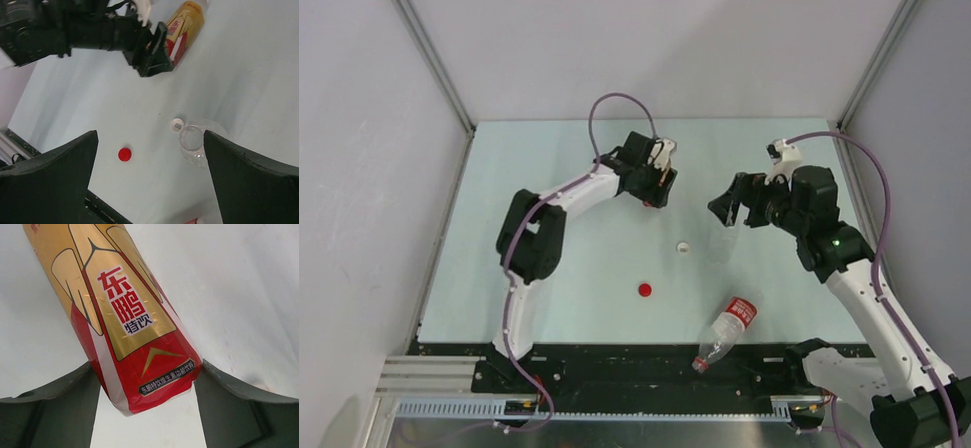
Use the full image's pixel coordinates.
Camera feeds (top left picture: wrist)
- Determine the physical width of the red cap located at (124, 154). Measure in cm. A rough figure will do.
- 3 cm
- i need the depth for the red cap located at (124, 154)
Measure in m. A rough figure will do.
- 0.44 m
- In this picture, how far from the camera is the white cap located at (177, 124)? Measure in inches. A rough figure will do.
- 16 in
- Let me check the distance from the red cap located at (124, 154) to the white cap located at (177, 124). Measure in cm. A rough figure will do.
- 15 cm
